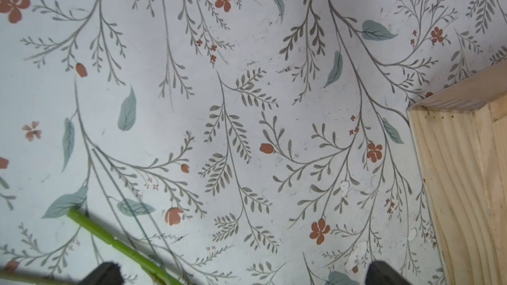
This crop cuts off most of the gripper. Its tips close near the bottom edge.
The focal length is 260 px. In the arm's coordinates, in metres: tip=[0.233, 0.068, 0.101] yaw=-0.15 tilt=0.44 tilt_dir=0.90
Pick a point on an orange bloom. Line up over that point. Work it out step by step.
Orange bloom: at (9, 3)
Spot straight below the gripper: (219, 189)
Error right in the image ≈ -0.120 m
Error up in the image ≈ 0.113 m
Image right, in the arm's axes = (cos(yaw), sin(yaw)) = (cos(-0.15), sin(-0.15)) = (0.989, -0.149)
Image up, in the arm's axes = (-sin(yaw), cos(yaw)) = (0.149, 0.989)
Move = error right · image right + error up · image up = -0.120 · (0.989, -0.149) + 0.113 · (0.149, 0.989) = (-0.102, 0.130) m
Target = tip + move = (0.233, 0.068) + (-0.102, 0.130) = (0.131, 0.198) m
Distance to move = √((-0.102)² + 0.130²) = 0.165 m
Lined up before the move (within 0.02 m)? 0.165 ≥ 0.02, so no
